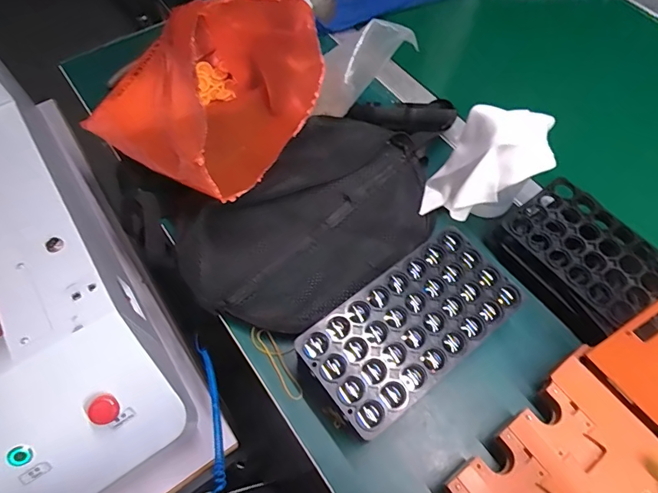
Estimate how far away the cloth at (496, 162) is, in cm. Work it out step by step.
Opposite edges: (420, 213), (554, 118)
Real span ≈ 16.7 cm
Span in the image = √((554 − 420)² + (213 − 118)²) = 164 px
Focal length ≈ 430 px
Depth = focal length × real span ÷ span in the image = 430 × 16.7 ÷ 164 = 43.8 cm
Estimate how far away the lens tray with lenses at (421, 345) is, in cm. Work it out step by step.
Opposite edges: (327, 394), (493, 265)
Real span ≈ 19.5 cm
Span in the image = √((493 − 327)² + (394 − 265)²) = 210 px
Depth = focal length × real span ÷ span in the image = 430 × 19.5 ÷ 210 = 39.9 cm
